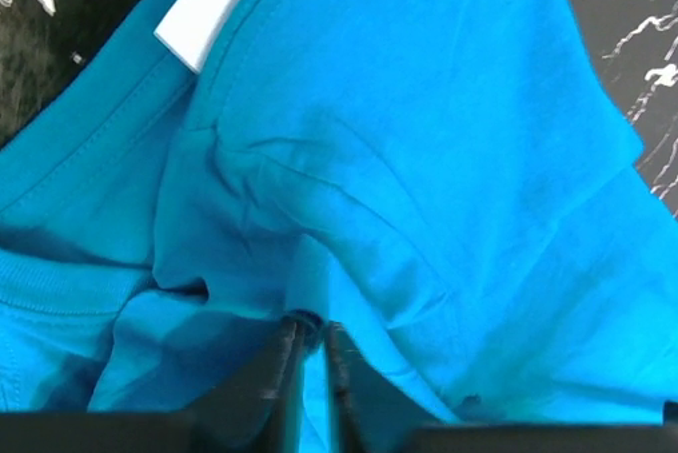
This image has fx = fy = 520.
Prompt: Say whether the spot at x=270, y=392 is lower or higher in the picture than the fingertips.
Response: lower

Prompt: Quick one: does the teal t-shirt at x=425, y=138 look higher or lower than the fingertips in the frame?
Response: higher

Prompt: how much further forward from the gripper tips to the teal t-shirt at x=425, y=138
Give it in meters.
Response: approx. 0.07 m

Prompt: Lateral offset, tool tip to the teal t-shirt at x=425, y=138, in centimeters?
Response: right: 4 cm

